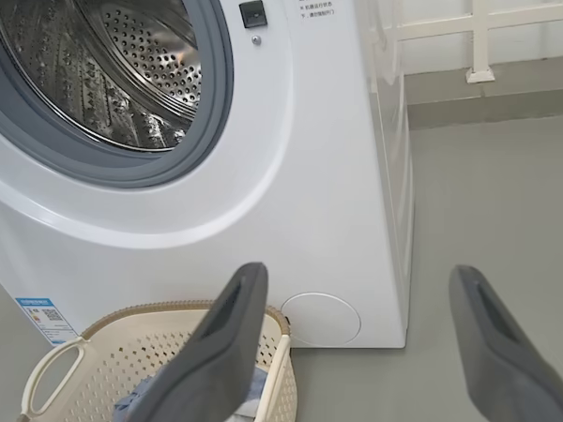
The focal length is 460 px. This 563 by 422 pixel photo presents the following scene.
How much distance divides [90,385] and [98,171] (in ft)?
0.87

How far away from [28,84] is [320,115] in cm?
36.8

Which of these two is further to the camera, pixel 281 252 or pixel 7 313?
pixel 7 313

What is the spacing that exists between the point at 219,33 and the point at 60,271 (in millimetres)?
413

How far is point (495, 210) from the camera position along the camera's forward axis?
0.82 metres

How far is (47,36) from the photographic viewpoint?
59.5 cm

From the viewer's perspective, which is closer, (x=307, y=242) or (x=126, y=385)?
(x=307, y=242)

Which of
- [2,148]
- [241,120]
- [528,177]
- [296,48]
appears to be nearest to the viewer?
[296,48]

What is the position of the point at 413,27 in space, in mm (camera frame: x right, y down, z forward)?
(327, -457, 1122)

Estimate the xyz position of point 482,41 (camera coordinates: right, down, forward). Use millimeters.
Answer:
(494, -418, 1089)

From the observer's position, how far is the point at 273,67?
43.4 cm

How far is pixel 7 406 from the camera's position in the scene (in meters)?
0.74

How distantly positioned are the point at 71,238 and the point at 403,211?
0.42 metres

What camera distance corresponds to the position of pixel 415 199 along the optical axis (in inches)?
35.67

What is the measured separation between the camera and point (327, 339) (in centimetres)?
61.6

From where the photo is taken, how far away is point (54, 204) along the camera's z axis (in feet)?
2.01

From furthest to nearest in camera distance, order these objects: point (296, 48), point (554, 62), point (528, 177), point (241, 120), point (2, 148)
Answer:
point (554, 62), point (528, 177), point (2, 148), point (241, 120), point (296, 48)

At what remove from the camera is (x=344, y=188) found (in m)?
0.47

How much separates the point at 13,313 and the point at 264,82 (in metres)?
0.76

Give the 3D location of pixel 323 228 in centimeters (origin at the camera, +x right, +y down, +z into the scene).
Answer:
(4.6, 2.0, 50.9)

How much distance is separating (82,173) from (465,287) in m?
0.55

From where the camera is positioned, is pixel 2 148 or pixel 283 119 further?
pixel 2 148

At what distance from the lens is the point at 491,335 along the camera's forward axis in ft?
0.27
